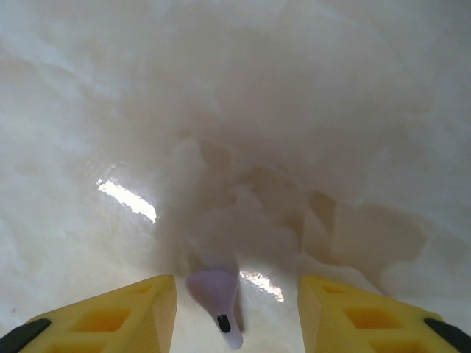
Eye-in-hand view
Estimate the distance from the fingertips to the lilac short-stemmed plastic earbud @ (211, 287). I'd put it at 0.9 centimetres.
